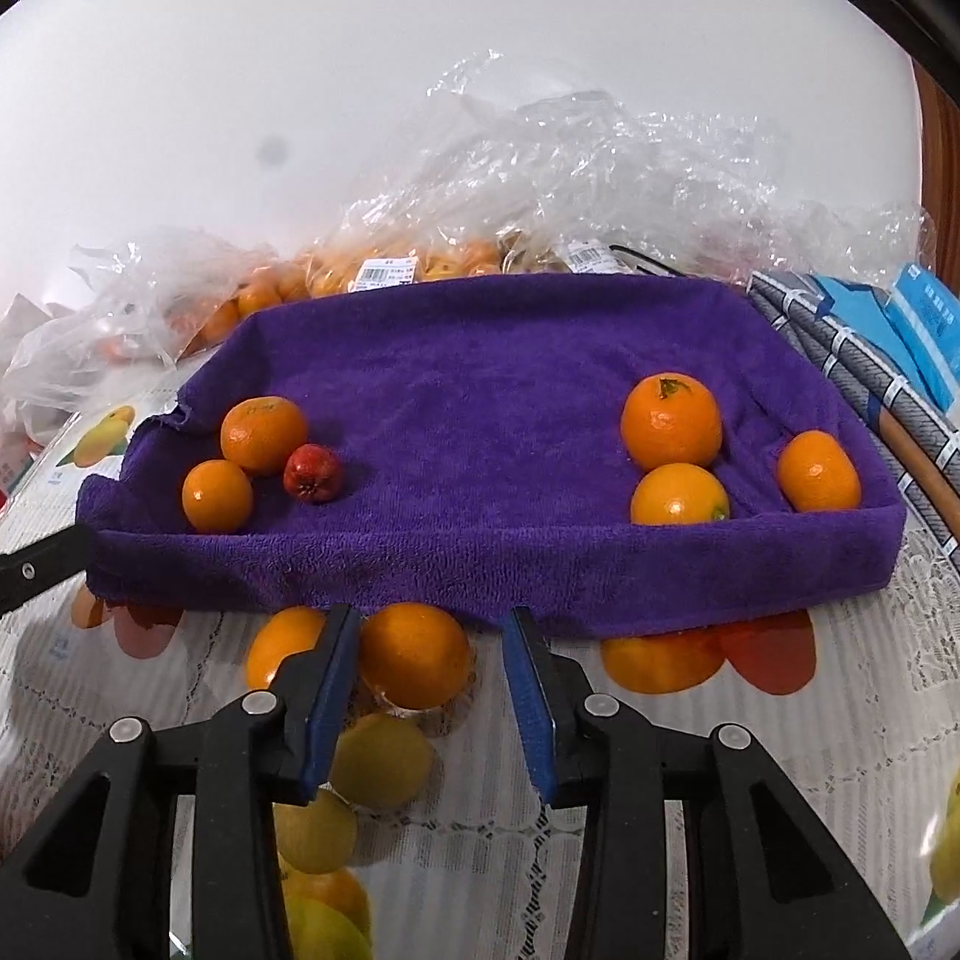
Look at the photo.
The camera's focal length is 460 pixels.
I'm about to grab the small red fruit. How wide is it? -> Around 0.025 metres across.
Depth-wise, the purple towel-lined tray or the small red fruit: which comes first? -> It's the purple towel-lined tray.
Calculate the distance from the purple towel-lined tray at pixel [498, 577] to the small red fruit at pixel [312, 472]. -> 0.091 metres or so.
